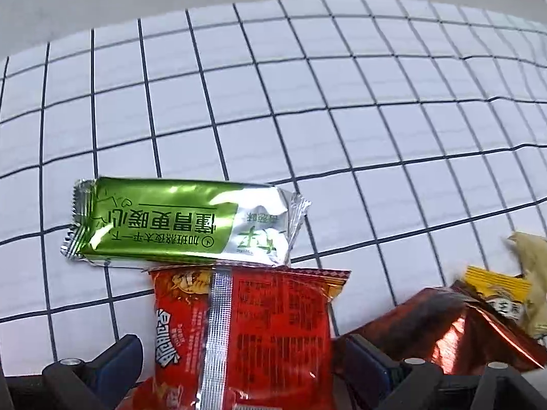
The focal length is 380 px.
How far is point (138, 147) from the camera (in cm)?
22.1
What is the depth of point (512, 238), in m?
0.212
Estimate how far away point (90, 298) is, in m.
0.195
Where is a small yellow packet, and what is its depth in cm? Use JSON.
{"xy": [503, 292], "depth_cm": 18.6}
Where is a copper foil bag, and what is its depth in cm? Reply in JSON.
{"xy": [447, 327], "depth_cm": 14.2}
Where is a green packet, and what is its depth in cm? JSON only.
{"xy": [171, 221], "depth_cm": 18.9}
